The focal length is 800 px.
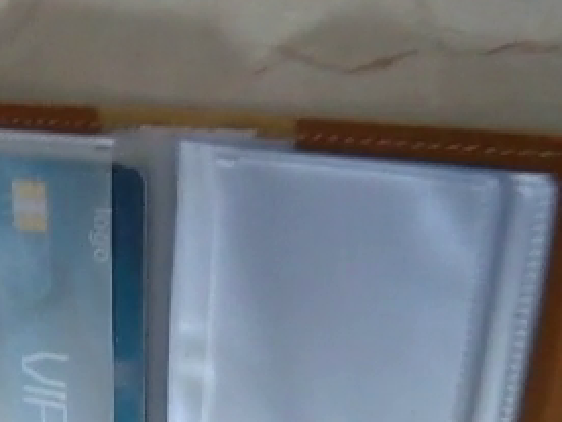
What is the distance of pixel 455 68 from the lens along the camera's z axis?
0.150 meters

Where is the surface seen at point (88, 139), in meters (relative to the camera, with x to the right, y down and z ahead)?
(-0.039, -0.014, 0.162)

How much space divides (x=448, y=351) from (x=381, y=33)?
59 millimetres

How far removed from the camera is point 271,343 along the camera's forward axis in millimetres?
158

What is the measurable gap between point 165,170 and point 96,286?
0.030 m

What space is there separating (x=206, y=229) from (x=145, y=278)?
0.70 inches

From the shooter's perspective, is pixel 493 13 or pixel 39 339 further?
pixel 39 339

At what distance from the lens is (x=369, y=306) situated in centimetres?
15.1

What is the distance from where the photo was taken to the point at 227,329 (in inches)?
6.30

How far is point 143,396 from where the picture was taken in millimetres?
169

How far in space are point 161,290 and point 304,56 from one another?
54 millimetres

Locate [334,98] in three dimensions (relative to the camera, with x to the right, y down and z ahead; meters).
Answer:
(0.010, -0.021, 0.157)

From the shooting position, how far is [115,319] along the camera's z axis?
16.7cm

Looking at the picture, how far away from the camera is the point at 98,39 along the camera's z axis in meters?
0.168

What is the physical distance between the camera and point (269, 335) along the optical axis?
0.517 feet

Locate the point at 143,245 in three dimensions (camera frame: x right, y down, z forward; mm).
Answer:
(-28, 7, 162)

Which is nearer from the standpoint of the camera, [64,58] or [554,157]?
[554,157]

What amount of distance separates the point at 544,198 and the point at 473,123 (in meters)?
0.019

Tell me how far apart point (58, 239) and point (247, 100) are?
0.049m

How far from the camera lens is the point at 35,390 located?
0.580ft

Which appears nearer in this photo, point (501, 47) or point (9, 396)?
point (501, 47)
